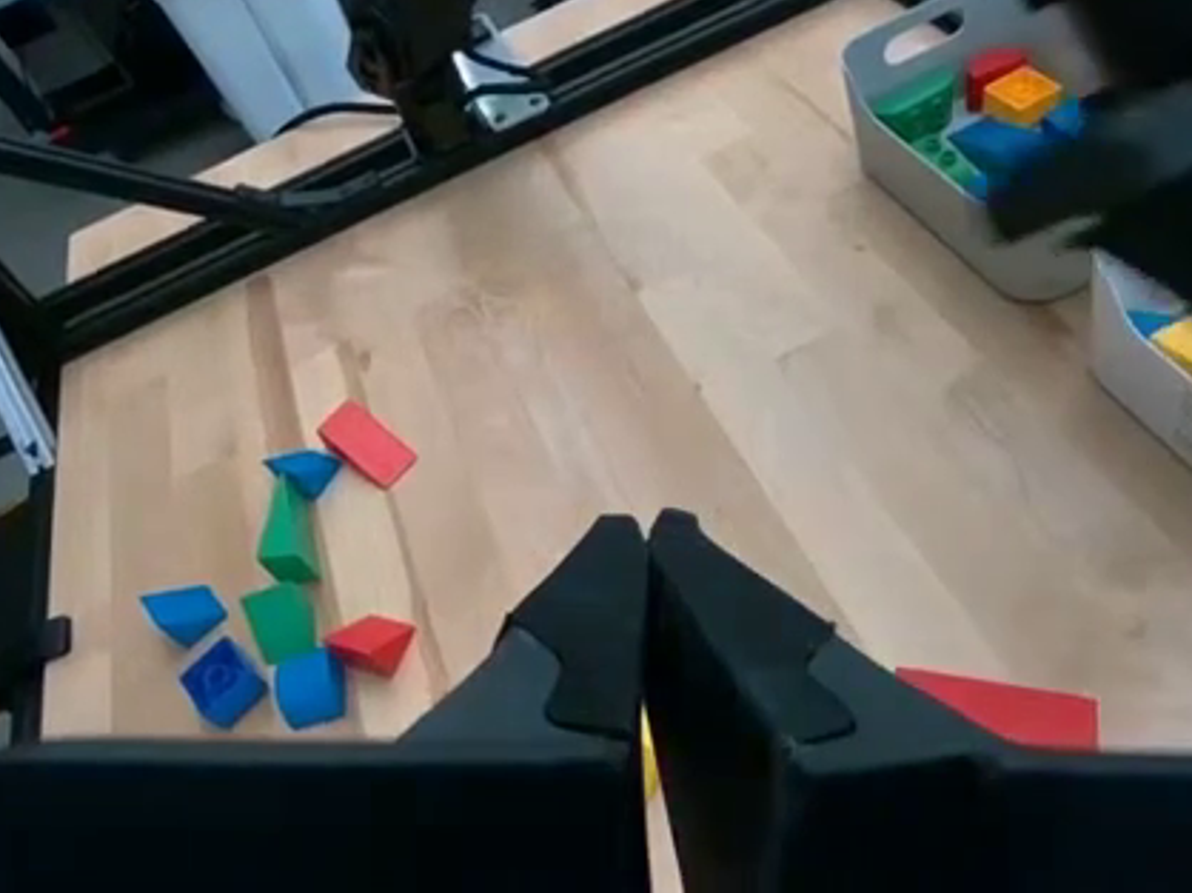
Would you need to subtract from the small blue block located at (221,680)'s x-coordinate to reach the centre's x?
no
Suppose the picture is shown in a mirror. Does the small blue block located at (221,680) then appear on the left?
no
